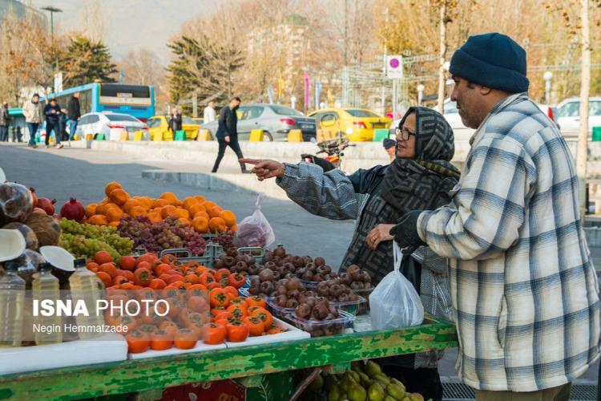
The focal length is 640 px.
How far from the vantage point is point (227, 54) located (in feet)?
151

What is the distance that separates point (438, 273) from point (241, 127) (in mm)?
20331

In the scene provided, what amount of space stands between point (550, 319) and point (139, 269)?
171 centimetres

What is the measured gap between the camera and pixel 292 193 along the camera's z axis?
342 cm

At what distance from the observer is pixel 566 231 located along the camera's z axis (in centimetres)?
224

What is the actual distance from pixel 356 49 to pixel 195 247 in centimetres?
4323

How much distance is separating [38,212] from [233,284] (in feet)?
3.06

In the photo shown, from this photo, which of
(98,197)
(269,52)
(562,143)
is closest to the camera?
(562,143)

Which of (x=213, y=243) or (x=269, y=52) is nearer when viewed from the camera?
(x=213, y=243)

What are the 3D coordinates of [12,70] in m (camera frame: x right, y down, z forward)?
(-20.39, -9.16, 45.16)

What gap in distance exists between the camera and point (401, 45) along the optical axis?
38375 mm

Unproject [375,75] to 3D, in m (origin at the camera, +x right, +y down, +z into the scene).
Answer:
(4.73, -7.87, 40.31)

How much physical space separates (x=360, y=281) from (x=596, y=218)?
1036 cm

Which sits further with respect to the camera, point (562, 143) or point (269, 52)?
point (269, 52)

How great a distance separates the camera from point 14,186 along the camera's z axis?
2562 millimetres

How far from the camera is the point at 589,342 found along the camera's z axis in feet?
7.66

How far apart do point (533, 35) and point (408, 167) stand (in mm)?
39892

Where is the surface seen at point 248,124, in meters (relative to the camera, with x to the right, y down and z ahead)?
(-1.87, -2.70, 22.77)

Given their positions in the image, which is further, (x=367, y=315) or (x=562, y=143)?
(x=367, y=315)

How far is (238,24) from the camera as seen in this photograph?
47.7 m

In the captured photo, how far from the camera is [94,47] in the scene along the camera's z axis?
59062mm

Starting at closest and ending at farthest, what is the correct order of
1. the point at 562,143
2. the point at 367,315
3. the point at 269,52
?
the point at 562,143, the point at 367,315, the point at 269,52

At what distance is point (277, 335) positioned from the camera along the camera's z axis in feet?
7.70
